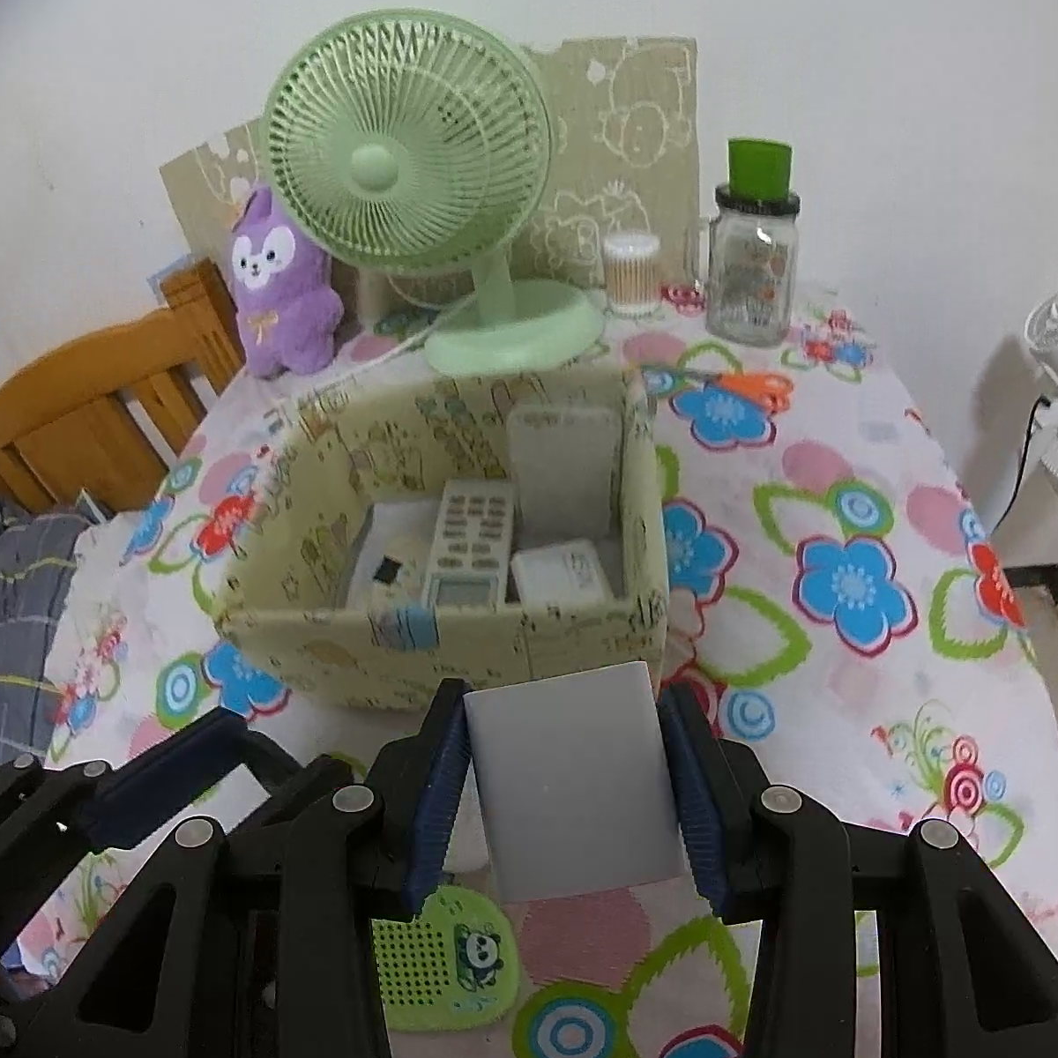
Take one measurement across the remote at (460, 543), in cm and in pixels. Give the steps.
True size ≈ 4.4 cm
Edges: (433, 541), (509, 548)
Size in the image = sqrt((509 - 433)^2 + (548 - 541)^2) = 76 px
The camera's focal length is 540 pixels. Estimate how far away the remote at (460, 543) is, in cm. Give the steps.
Distance from the camera = focal length * true size / size in the image = 540 * 4.4 / 76 = 31.3 cm
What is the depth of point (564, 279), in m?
0.549
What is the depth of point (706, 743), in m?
0.092
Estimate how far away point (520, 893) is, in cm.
9.4
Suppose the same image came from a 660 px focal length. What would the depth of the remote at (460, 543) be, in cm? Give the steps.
Distance from the camera = focal length * true size / size in the image = 660 * 4.4 / 76 = 38.2 cm
